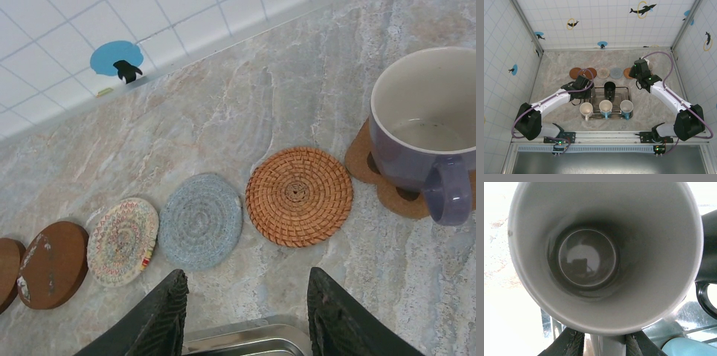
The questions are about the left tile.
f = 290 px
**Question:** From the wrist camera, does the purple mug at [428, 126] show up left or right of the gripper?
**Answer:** right

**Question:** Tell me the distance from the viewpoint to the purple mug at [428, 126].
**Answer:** 10.5 in

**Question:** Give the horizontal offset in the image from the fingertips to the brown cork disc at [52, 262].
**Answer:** 9.6 in to the left

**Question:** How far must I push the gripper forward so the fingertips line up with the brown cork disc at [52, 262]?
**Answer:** 8.2 in

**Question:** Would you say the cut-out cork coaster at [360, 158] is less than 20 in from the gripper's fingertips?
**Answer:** yes

